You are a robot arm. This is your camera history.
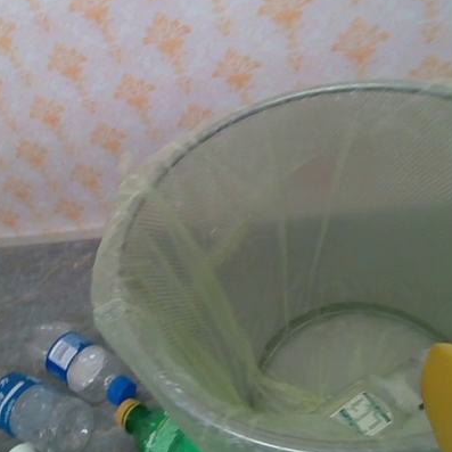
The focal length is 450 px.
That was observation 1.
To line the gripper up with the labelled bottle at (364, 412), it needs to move 14 cm to the right.
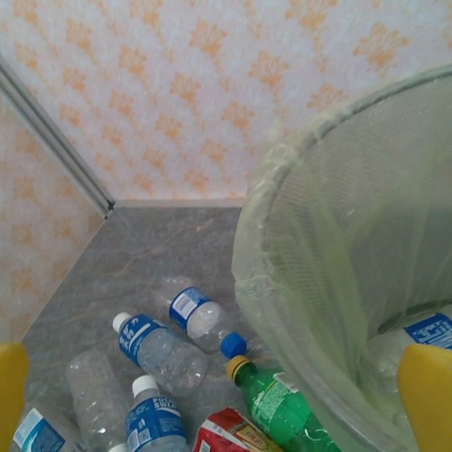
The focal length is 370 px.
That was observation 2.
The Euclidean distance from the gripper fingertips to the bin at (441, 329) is 34 cm.
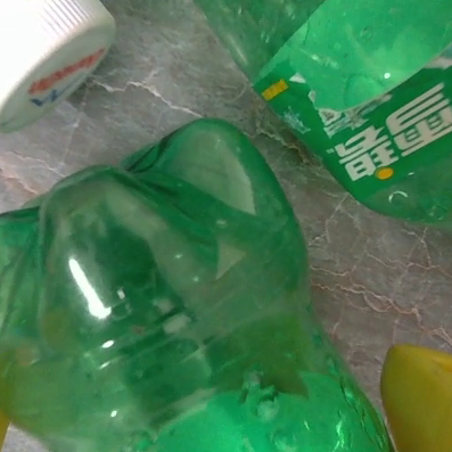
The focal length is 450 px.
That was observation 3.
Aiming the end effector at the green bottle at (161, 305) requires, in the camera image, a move up.
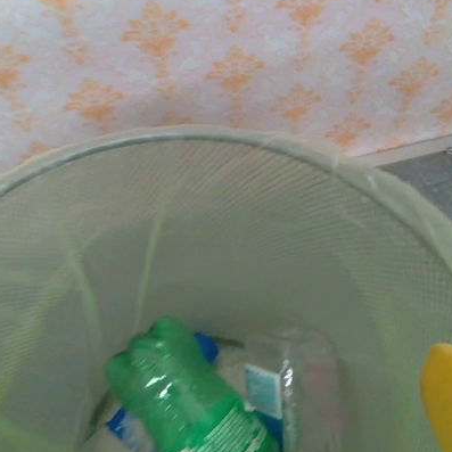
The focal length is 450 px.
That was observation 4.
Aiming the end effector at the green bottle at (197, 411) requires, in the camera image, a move down.
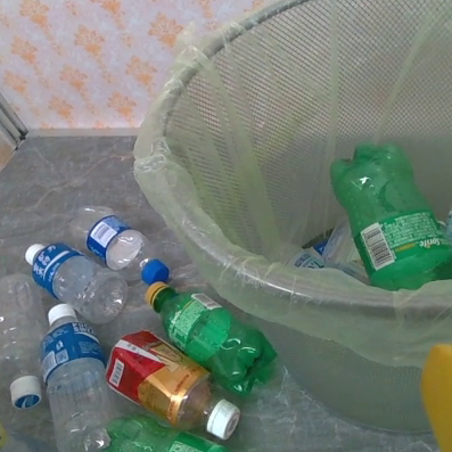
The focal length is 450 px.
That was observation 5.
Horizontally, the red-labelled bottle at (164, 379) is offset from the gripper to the left.
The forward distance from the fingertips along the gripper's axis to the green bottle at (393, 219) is 21 cm.
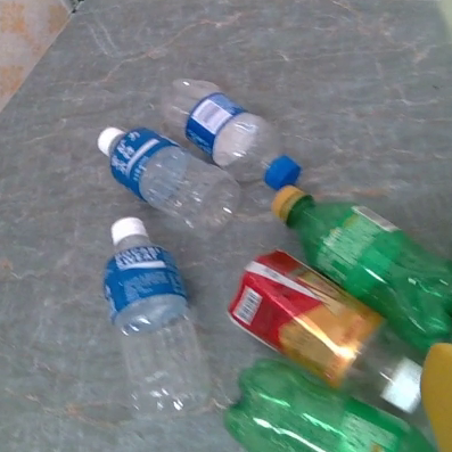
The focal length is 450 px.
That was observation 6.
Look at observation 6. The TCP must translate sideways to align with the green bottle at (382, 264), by 12 cm to the right.
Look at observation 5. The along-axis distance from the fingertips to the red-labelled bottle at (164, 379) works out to 22 cm.
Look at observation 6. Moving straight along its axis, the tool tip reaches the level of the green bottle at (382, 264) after 18 cm.
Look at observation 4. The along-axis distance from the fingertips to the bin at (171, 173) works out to 16 cm.
